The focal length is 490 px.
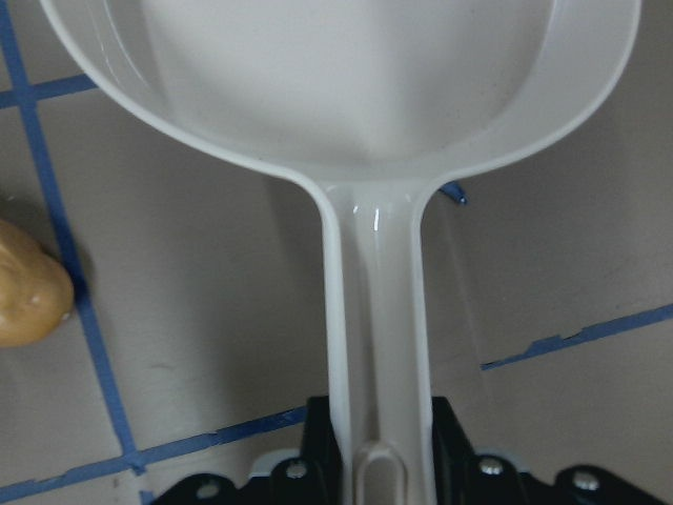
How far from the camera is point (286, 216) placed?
317mm

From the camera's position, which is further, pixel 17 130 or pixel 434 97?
pixel 17 130

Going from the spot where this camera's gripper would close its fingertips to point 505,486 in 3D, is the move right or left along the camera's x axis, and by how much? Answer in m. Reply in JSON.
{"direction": "right", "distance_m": 0.023}

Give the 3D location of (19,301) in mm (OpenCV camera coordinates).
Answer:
(-168, 25, 255)

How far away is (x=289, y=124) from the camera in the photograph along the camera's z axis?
8.06 inches

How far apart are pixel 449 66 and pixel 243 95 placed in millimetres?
89

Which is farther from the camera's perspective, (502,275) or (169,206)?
(502,275)

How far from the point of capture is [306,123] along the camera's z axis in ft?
0.68

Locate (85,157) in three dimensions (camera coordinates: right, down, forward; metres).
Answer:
(-0.157, -0.060, 0.302)

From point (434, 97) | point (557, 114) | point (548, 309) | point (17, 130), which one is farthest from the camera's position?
point (548, 309)

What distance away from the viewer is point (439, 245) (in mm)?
327

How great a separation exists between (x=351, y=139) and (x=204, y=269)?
15.2cm

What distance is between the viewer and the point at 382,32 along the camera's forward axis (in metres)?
0.21

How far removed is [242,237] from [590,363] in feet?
0.84

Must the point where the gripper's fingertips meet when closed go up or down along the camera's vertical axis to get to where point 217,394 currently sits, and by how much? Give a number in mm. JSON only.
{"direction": "down", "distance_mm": 33}

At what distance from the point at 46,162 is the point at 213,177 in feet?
0.33

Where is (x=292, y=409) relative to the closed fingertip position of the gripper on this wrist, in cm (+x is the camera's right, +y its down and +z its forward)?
(-4.3, 4.5, 16.3)

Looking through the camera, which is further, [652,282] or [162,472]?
[652,282]

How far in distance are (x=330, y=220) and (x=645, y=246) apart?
0.29m

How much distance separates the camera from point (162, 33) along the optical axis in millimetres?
195

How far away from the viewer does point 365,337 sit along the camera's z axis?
14.3 centimetres

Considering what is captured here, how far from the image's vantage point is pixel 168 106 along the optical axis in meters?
0.19

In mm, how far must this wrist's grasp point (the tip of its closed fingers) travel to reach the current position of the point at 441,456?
33

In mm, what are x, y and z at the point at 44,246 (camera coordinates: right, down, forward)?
(-183, -5, 302)

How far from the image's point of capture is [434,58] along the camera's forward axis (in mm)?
212

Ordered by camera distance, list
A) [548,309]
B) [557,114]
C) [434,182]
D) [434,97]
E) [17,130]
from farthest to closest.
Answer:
[548,309] > [17,130] > [434,97] > [557,114] > [434,182]

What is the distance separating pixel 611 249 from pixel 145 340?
32.0 cm
